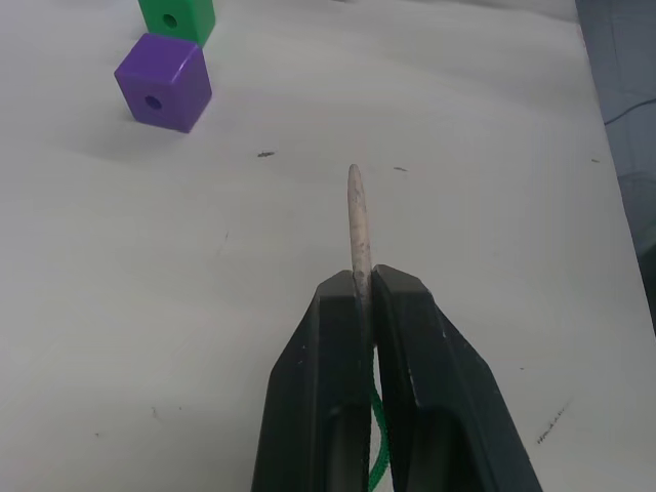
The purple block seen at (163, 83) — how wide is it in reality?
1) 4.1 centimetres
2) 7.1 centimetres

1

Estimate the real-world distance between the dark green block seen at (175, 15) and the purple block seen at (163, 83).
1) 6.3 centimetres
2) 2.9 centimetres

1

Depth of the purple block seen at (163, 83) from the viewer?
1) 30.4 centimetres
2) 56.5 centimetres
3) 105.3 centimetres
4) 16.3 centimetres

4

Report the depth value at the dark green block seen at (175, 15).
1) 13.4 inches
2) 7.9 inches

2

